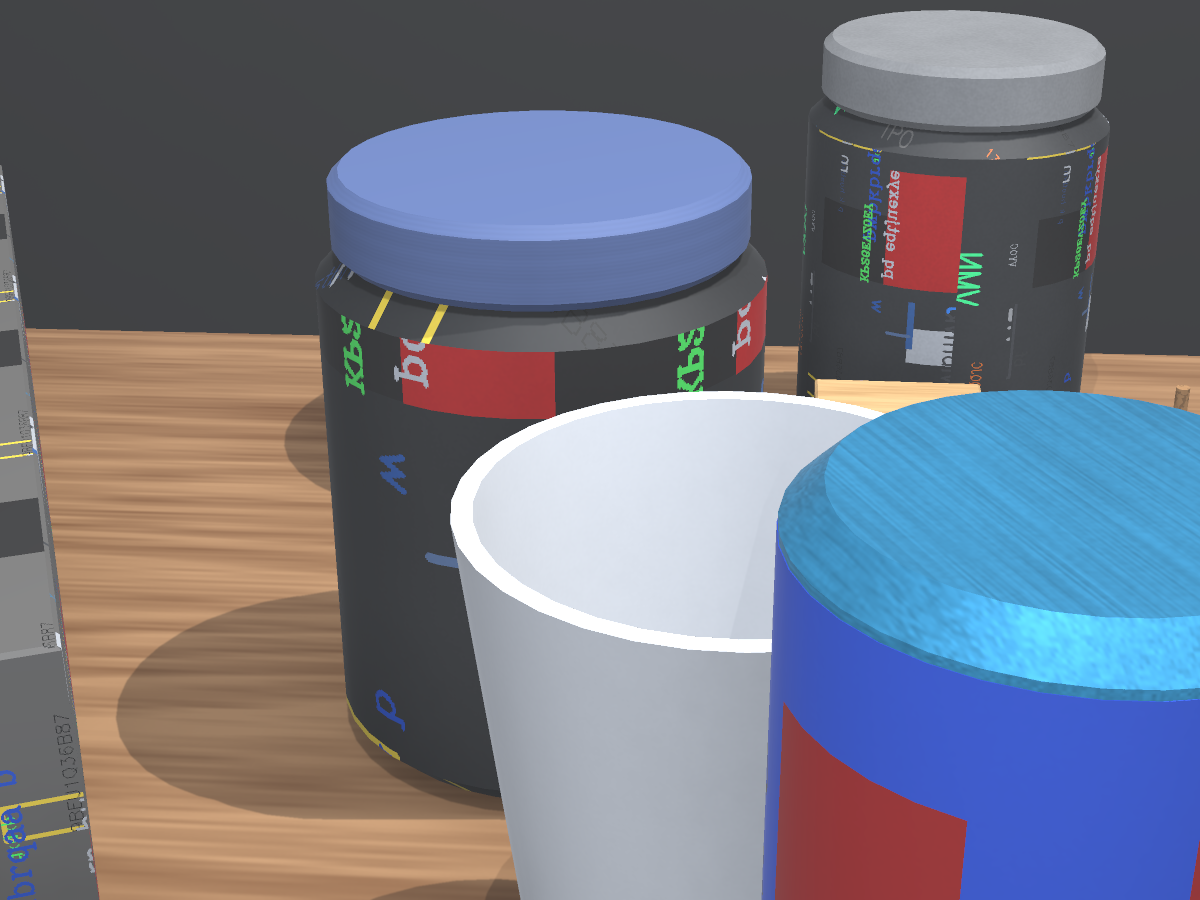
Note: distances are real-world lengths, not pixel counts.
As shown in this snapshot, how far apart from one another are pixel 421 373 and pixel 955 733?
0.175 m

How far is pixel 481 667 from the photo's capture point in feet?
0.815

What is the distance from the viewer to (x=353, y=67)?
0.823 meters

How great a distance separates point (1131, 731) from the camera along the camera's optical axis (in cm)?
14.3

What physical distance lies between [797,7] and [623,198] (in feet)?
1.692

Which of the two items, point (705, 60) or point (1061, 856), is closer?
point (1061, 856)

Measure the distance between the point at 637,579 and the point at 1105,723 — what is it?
15.1 cm

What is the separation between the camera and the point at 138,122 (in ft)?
2.762

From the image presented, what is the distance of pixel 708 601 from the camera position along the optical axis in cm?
29.4

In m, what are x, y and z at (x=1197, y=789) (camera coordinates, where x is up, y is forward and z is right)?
(-0.027, 0.145, 0.047)

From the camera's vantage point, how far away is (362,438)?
0.324m

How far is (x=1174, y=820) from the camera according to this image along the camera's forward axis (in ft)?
0.480

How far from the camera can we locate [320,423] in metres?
0.504

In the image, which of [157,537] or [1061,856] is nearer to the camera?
[1061,856]

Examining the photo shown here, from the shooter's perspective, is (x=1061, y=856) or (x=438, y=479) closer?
(x=1061, y=856)

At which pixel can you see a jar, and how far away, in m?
(952,202), 0.427 m

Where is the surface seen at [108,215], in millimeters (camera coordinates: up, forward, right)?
(110, 862, -230)

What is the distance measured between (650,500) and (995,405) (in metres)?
0.112
